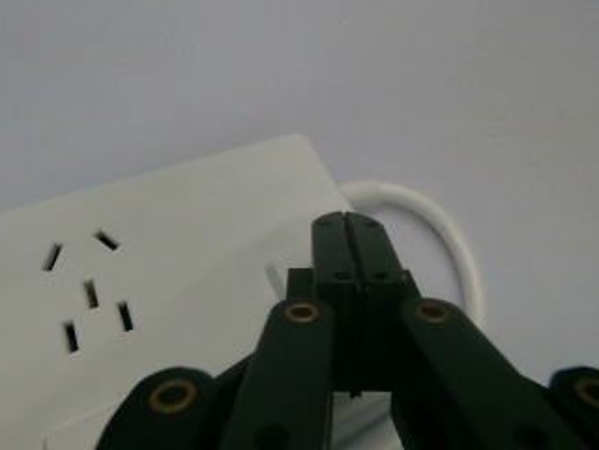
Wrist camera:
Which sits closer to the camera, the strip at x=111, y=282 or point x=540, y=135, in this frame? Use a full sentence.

Measured from the camera, the closer of the strip at x=111, y=282 and point x=540, y=135 is the strip at x=111, y=282.

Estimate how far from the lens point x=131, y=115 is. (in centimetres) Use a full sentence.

In camera coordinates, point x=131, y=115 has a depth of 16.5 centimetres.

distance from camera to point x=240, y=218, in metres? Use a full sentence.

Point x=240, y=218 sits 0.117 metres from the camera.

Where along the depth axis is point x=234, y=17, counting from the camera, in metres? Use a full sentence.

In this image, the depth of point x=234, y=17 is roughly 0.209 metres.

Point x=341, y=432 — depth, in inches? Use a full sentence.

The camera sees point x=341, y=432 at a depth of 3.3 inches.

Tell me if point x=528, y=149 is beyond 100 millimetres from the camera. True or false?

true

